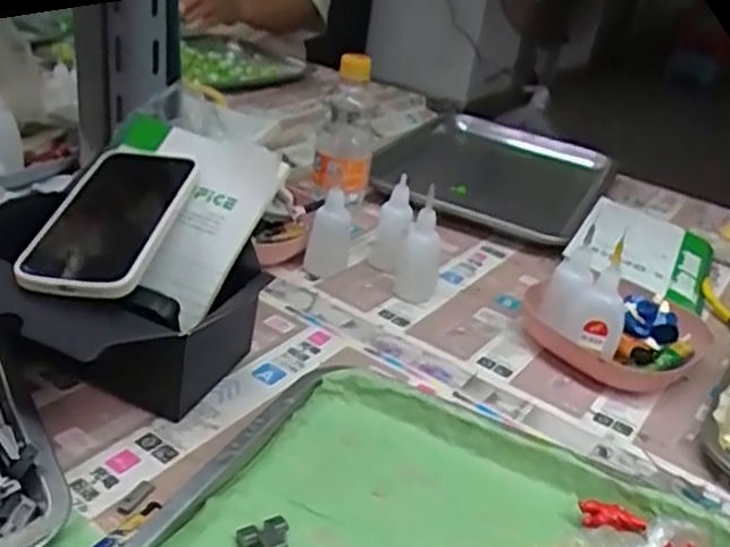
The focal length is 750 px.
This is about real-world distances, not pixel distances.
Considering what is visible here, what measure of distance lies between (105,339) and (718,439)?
0.410 m

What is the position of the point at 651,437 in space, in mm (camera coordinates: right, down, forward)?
(202, 116, 528)

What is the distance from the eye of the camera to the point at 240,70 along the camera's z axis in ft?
3.382

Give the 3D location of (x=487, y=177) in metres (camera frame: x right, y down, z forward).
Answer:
(0.162, -0.127, 0.988)

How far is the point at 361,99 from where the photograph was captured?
691mm

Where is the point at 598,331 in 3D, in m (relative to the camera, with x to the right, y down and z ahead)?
(0.180, 0.045, 0.575)

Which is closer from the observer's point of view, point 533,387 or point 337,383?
point 337,383

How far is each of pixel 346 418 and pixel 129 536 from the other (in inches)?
6.37

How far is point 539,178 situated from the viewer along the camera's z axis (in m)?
0.992

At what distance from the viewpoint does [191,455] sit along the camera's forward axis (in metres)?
0.456

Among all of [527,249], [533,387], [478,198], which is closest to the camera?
[533,387]

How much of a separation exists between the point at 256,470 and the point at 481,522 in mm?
135

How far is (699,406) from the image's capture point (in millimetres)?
561

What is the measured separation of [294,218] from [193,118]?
0.491ft

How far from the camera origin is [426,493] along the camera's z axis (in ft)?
1.477

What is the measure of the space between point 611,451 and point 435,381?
0.430 ft

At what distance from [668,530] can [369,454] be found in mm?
179

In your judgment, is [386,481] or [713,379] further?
[713,379]

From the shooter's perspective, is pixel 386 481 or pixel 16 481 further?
pixel 386 481

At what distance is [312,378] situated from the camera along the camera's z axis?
0.505 meters

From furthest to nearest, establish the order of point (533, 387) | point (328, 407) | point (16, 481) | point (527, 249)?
point (527, 249) → point (533, 387) → point (328, 407) → point (16, 481)

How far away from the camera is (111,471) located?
1.436ft

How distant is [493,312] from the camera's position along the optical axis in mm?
658
